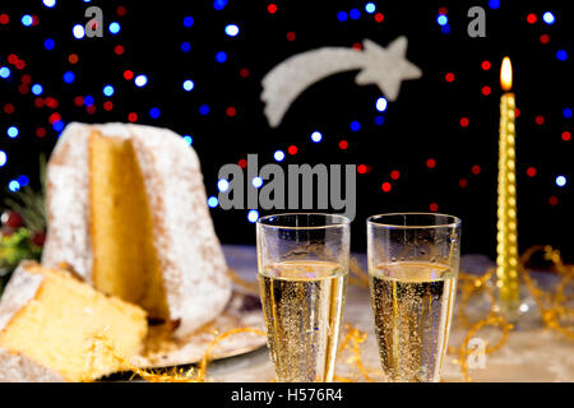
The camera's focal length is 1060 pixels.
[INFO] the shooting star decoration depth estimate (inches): 48.6
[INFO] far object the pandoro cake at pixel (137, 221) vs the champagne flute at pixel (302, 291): pandoro cake
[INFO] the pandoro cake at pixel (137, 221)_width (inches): 8.8
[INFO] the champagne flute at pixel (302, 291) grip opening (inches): 2.1
